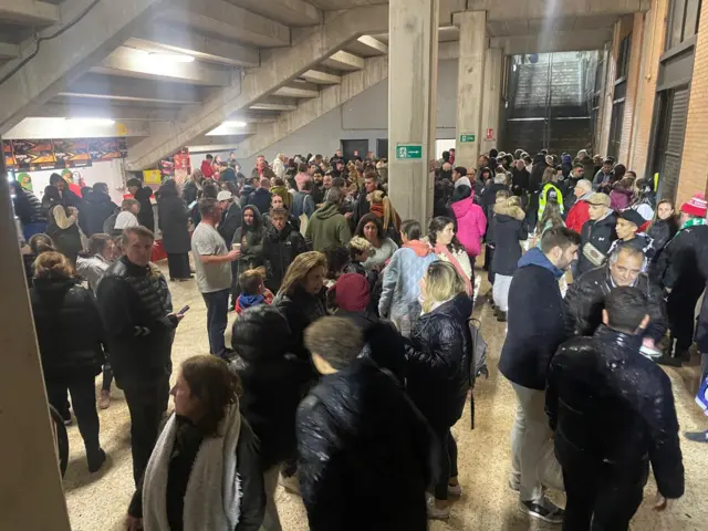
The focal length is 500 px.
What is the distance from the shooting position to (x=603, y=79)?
1994cm

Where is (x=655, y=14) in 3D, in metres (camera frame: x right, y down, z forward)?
(6.31, -5.25, 10.52)

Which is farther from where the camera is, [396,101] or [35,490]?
[396,101]

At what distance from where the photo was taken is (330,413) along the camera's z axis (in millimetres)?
1925

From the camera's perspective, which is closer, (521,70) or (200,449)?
(200,449)

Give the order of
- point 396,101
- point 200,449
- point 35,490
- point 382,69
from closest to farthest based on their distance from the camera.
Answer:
point 35,490, point 200,449, point 396,101, point 382,69

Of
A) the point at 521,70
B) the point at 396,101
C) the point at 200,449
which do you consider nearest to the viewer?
the point at 200,449

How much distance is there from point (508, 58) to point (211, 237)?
2079 centimetres

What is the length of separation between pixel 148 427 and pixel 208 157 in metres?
13.0

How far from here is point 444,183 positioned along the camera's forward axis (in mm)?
9102

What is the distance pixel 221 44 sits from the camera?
1162cm

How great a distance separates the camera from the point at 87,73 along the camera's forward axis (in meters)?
10.9

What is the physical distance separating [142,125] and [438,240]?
1355 cm

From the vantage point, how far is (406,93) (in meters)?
7.19

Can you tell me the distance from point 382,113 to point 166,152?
9295 millimetres

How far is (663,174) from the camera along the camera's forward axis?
920cm

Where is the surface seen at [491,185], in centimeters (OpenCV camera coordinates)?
(224, -131, 818)

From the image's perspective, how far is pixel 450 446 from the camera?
3.26 metres

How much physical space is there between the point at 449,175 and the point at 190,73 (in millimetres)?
6909

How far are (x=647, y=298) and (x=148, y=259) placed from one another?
9.60 ft

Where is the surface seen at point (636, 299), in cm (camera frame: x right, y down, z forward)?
(128, 15, 227)

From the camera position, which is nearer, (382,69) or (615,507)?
(615,507)

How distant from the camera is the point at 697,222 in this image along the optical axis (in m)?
4.82
